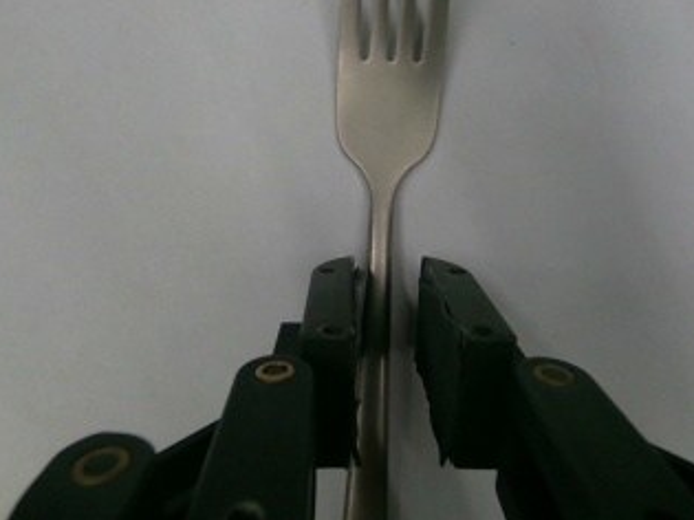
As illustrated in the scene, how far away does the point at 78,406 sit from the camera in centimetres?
11.4

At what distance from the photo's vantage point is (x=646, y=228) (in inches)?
4.37

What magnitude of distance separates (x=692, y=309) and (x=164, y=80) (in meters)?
0.13

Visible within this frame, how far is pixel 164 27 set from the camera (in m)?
0.11

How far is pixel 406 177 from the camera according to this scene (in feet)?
0.36

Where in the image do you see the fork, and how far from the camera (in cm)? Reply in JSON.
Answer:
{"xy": [391, 117], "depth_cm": 10.3}

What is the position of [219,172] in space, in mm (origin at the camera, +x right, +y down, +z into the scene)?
(-30, -20, 112)

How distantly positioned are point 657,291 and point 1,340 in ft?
0.51

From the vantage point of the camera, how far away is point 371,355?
94 mm

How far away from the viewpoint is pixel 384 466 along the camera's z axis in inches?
3.90

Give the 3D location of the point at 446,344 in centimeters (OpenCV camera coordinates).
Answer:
(1.6, 1.3, 7.7)

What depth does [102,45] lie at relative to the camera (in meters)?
0.11

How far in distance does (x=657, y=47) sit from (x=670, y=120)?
0.66 inches

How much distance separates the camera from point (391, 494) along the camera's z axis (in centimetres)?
10.4

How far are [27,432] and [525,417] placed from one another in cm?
11.6
